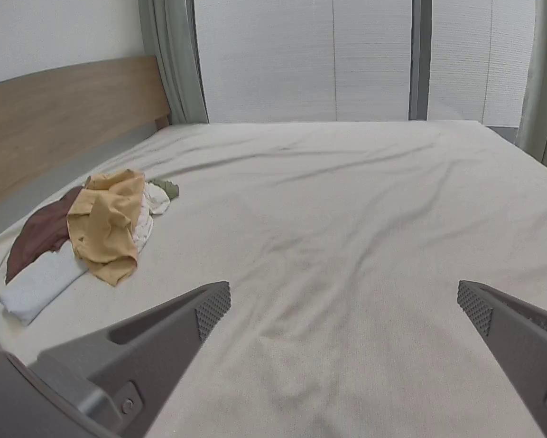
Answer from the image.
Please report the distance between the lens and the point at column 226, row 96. 149 cm.
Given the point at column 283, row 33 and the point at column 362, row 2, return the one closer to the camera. The point at column 362, row 2.
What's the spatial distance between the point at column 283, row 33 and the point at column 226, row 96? 54 cm.
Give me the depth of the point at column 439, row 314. 31 cm.
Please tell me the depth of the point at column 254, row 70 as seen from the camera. 136 cm.
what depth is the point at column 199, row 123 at 154 cm.
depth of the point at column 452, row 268 36 cm.
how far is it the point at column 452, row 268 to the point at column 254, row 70 148 cm.
